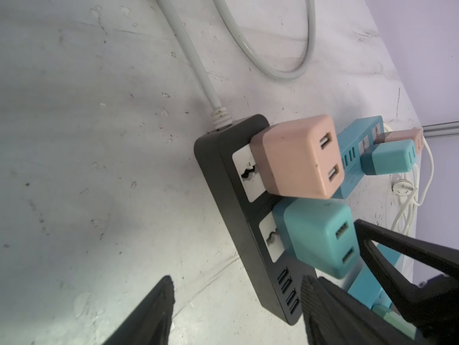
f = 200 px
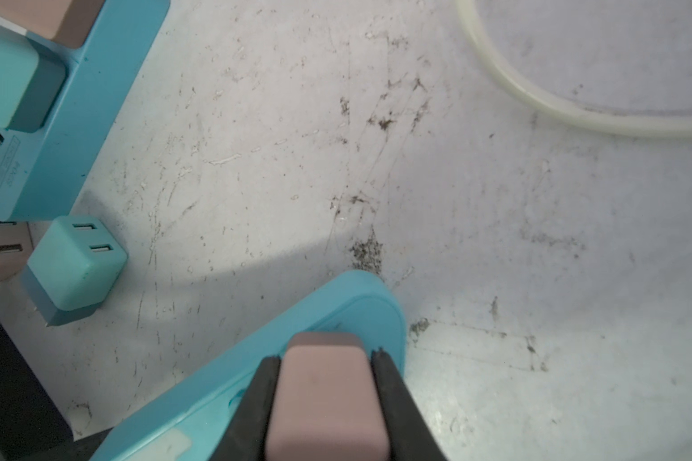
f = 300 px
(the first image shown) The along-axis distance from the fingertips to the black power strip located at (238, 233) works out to 2.1 inches.
